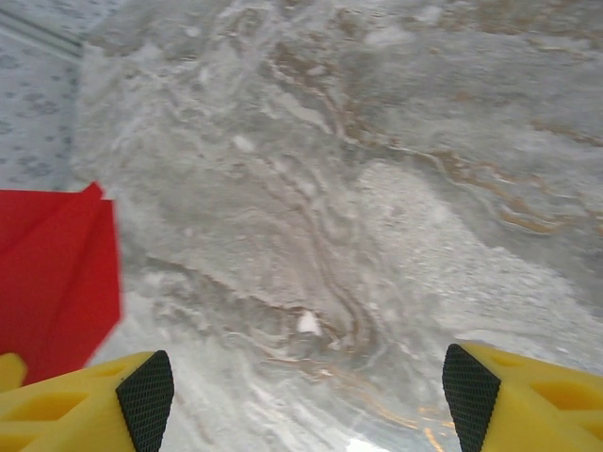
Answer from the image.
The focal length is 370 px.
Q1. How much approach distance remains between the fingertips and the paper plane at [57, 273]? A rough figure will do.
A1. 0.15 meters

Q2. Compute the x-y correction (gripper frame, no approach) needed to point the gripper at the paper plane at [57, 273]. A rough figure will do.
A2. 0.17 meters left; 0.07 meters down

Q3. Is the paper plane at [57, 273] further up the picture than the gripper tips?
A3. yes

